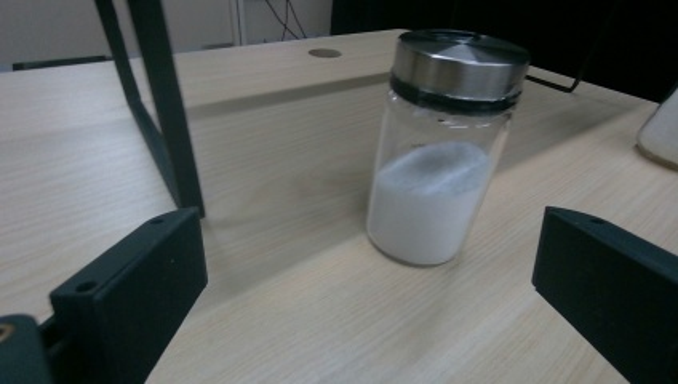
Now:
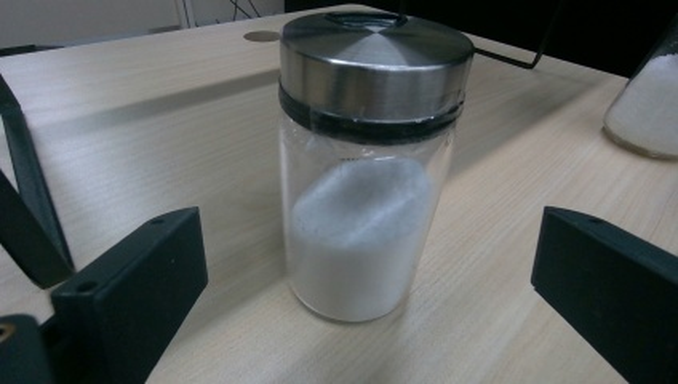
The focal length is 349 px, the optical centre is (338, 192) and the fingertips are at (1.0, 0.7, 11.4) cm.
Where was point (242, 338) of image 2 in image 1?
[334, 268]
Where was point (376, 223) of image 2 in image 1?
[448, 180]
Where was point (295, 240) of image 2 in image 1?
[383, 191]
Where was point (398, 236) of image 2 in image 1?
[465, 190]
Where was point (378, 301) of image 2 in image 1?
[441, 248]
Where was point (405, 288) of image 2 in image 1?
[461, 244]
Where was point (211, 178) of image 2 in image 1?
[295, 160]
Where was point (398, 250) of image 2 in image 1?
[464, 202]
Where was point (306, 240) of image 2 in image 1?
[394, 189]
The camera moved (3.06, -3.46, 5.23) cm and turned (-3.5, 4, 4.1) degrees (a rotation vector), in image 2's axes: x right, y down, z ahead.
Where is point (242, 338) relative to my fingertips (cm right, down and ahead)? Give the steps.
In image 1: (334, 268)
Lens distortion: small
Corrected for the turn = (334, 268) rotated by (3.5, -4, -4.1) degrees = (314, 247)
Disparity in y = 247 - 338 = -91 px
Pixels from centre = 247 - 192 = 55 px
Depth = (focal length * move down - pixels from centre * move ahead) / disparity = (349 * (-3.46) - 55 * 5.23) / (-91) = (-1207.54 - 287.65) / (-91) = -1495.19 / (-91) = 16.4 cm
Right of the camera = (x - centre x) * depth / focal length = (242 - 338) * 16.4 / 349 = -4.5 cm
Down from the camera = (y - centre y) * depth / focal length = (338 - 192) * 16.4 / 349 = 6.9 cm
Offset = (right, down, depth) - fingertips = (-4.5, 6.9, 16.4) - (1.0, 0.7, 11.4) = (-5.5, 6.2, 5.0) cm
Would the fingertips close on that exact spot? no
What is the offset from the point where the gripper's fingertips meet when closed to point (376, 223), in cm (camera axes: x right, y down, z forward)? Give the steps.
In image 1: (448, 180)
Lens distortion: small
Corrected for the turn = (448, 180) rotated by (3.5, -4, -4.1) degrees = (420, 152)
Disparity in y = 152 - 223 = -71 px
Pixels from centre = 152 - 192 = -40 px
Depth = (focal length * move down - pixels from centre * move ahead) / disparity = (349 * (-3.46) - (-40) * 5.23) / (-71) = (-1207.54 - (-209.2)) / (-71) = -998.34 / (-71) = 14.1 cm
Right of the camera = (x - centre x) * depth / focal length = (376 - 338) * 14.1 / 349 = 1.5 cm
Down from the camera = (y - centre y) * depth / focal length = (223 - 192) * 14.1 / 349 = 1.3 cm
Offset = (right, down, depth) - fingertips = (1.5, 1.3, 14.1) - (1.0, 0.7, 11.4) = (0.5, 0.6, 2.7) cm
Would the fingertips close on that exact spot? no
